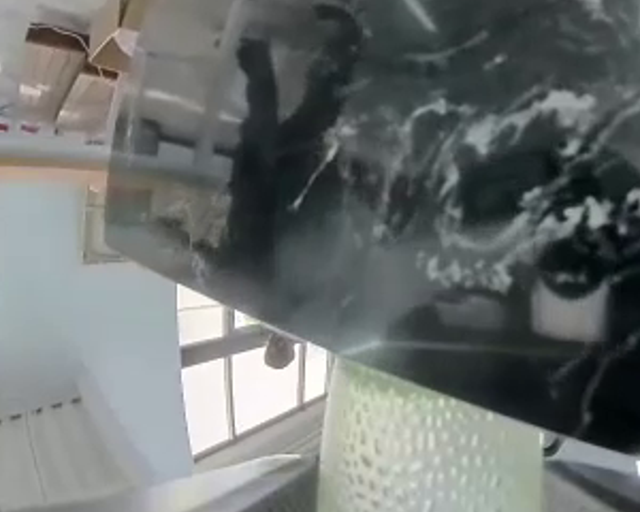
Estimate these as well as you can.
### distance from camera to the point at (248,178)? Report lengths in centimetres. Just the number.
9.9

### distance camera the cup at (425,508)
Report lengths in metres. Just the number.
0.064

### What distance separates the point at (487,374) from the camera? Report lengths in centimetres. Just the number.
5.4

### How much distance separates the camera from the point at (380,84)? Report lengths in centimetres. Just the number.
7.1

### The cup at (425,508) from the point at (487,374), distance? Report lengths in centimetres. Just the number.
4.3

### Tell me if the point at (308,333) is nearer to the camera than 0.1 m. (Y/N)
Y.

